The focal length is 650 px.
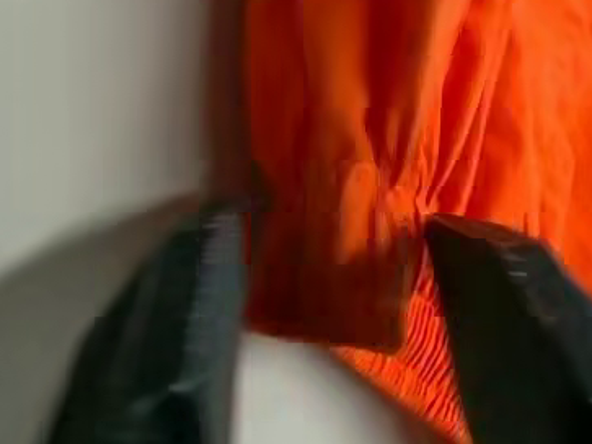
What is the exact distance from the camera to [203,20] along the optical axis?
0.107 m

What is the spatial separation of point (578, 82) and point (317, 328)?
0.498 ft

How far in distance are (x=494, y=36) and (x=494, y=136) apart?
2.6 cm

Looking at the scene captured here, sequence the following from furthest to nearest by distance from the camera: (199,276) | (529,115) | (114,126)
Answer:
1. (529,115)
2. (114,126)
3. (199,276)

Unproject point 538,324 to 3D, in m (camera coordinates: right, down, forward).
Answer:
(0.026, 0.011, 0.069)

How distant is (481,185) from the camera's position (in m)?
0.140

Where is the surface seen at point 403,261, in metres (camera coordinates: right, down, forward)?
(0.016, 0.006, 0.097)

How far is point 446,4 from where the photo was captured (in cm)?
9.1

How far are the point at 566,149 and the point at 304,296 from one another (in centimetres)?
14.1

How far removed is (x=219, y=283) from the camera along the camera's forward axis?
0.244 ft

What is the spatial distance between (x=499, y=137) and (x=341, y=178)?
6.7cm

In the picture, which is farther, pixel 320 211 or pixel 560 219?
pixel 560 219

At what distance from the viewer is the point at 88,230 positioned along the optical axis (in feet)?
0.323

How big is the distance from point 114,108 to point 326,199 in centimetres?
3.5

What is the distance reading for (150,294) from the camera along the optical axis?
7.0 cm

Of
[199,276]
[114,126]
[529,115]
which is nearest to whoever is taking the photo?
[199,276]

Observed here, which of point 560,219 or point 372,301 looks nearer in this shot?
point 372,301

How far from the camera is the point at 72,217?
3.77 inches

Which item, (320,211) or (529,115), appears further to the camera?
(529,115)

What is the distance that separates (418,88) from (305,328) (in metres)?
0.039

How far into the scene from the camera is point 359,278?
0.312ft

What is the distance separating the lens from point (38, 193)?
91 mm

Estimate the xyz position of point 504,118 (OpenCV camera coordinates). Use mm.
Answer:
(47, -24, 145)
